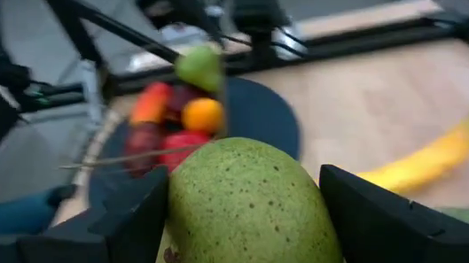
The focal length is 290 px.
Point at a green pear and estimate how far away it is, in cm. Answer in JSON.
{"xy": [246, 200], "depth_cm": 8.3}
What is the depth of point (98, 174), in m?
0.502
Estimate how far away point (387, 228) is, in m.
0.069
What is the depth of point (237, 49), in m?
0.662
